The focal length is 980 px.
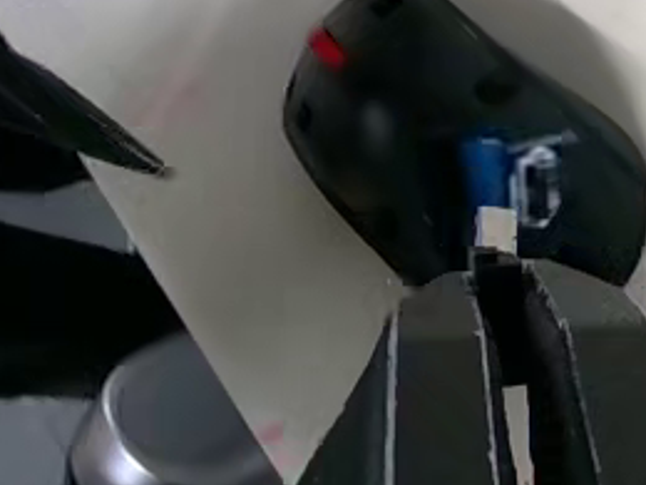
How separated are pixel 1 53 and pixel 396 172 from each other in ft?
0.331

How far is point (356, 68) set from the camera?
0.237 metres

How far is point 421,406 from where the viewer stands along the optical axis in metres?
0.070

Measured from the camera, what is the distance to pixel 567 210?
203 millimetres

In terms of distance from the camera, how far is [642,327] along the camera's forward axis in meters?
0.076

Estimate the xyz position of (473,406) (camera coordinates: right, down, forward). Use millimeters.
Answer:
(11, 12, 70)

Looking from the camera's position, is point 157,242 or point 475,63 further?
point 157,242

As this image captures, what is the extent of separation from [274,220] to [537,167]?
9.6 cm

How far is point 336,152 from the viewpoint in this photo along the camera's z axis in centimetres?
24.2

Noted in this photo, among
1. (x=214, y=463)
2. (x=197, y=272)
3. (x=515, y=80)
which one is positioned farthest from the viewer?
(x=214, y=463)

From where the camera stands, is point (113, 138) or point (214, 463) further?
point (214, 463)

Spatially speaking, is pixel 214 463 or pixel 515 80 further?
pixel 214 463

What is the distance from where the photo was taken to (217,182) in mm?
294

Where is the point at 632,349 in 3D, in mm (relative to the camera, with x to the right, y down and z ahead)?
(24, 8, 74)

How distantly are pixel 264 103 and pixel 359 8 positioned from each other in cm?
5.4

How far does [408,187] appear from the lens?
225 millimetres

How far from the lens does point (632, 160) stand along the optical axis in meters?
0.208

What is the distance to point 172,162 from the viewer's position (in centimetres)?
30.8

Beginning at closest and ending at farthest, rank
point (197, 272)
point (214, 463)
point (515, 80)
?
point (515, 80)
point (197, 272)
point (214, 463)

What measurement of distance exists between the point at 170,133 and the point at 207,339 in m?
0.069

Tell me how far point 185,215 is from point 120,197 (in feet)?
0.103

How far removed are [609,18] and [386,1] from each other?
55 mm

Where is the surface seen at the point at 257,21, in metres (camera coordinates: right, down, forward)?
(-0.020, -0.067, 0.295)
